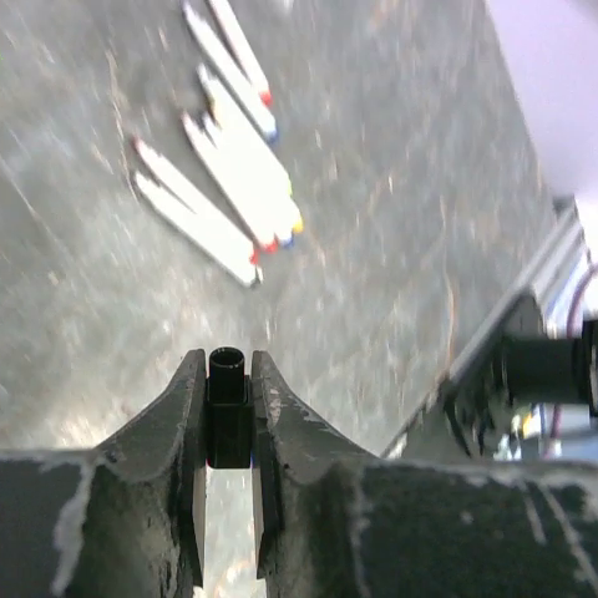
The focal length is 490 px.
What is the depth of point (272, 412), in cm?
9.5
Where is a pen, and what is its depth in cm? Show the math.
Position in the image: (239, 264)
Endpoints: (135, 173), (260, 280)
Size in pixels = √((260 − 135)² + (280 − 173)²) = 165 px
Actual size ≈ 8.8 cm
Depth = focal length × actual size / size in pixels = 490 × 8.8 / 165 = 26.1 cm
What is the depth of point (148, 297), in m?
0.229
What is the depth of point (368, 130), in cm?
35.6
